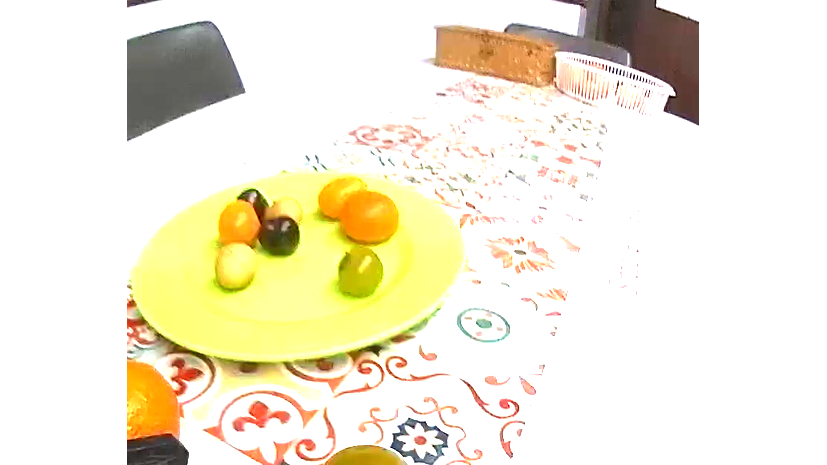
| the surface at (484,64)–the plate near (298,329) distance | 86.9 cm |
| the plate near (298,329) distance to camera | 23.2 cm |
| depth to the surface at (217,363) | 22.3 cm |
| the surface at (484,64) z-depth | 95.9 cm |
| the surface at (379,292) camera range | 27.3 cm |
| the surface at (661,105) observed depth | 82.9 cm |
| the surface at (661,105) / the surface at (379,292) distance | 83.1 cm |
